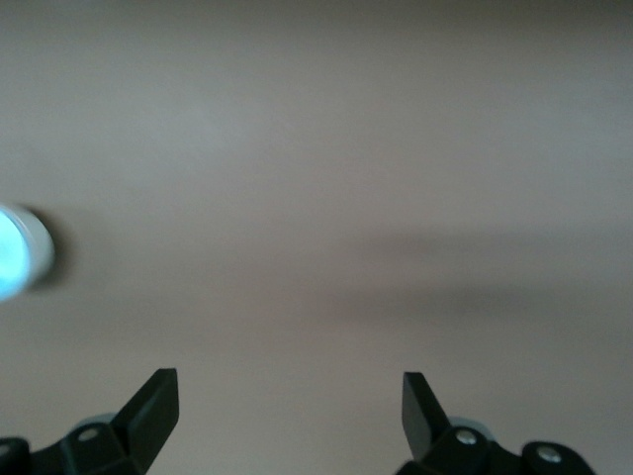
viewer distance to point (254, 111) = 19 inches
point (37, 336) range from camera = 22 inches
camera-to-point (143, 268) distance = 21 inches
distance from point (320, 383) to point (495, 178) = 14 inches
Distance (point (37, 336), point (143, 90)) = 15 inches
